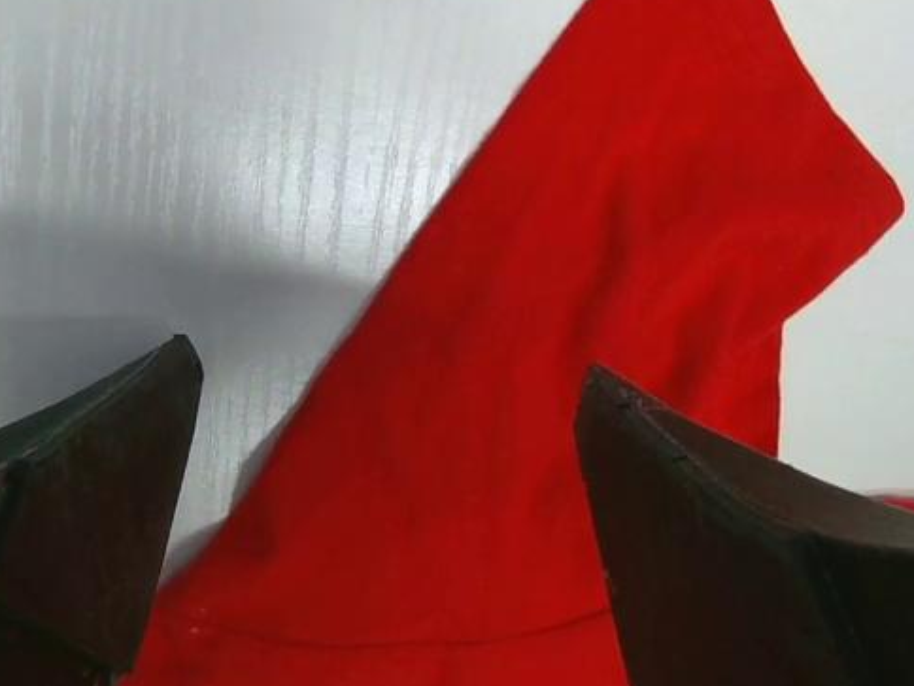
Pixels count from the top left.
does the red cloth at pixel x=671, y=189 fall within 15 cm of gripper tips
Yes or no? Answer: yes
